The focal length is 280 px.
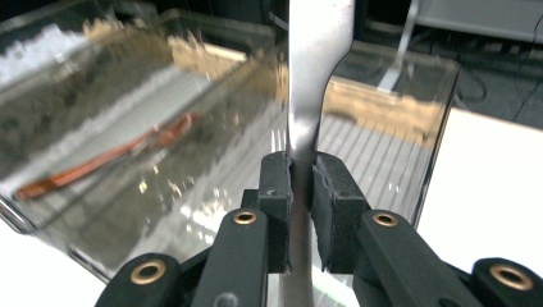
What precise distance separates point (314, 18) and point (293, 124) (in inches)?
1.21

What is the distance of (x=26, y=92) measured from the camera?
10.58 inches

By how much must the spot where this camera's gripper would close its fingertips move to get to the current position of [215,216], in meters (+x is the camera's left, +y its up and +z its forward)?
(0.055, -0.047, 0.121)

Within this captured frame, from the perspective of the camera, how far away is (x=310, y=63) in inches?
3.19

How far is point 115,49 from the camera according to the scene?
321mm

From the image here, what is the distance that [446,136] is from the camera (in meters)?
0.270

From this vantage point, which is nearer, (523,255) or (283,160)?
(283,160)

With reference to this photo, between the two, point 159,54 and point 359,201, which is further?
point 159,54

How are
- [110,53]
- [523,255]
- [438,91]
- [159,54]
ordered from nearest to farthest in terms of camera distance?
[523,255]
[438,91]
[110,53]
[159,54]

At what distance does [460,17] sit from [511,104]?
18.32 inches

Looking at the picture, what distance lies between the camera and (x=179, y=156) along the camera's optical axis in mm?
223

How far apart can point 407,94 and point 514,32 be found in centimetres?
136.5

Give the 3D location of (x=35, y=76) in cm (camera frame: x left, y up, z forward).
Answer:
(23.2, 7.6, 27.2)

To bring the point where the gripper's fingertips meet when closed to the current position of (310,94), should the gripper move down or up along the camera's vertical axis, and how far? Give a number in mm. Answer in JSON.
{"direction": "up", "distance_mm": 24}

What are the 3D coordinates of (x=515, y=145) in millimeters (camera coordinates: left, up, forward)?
(-226, 8, 256)

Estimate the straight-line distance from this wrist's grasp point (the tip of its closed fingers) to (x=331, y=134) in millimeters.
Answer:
182

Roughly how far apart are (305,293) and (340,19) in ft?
0.289

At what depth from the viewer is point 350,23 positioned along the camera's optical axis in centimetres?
7.9

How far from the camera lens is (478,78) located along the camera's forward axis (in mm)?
1406

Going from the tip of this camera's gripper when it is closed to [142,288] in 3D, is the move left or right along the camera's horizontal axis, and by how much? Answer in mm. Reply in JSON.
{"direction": "left", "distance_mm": 32}

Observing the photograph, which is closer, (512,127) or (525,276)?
(525,276)

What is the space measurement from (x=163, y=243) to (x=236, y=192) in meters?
0.071

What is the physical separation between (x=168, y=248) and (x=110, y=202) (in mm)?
60

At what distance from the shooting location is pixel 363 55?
258 millimetres

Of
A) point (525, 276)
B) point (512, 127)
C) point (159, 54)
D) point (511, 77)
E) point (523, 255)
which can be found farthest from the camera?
point (511, 77)

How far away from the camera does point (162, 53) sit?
357 millimetres

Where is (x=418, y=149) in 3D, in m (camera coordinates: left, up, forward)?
(-0.140, 0.004, 0.263)
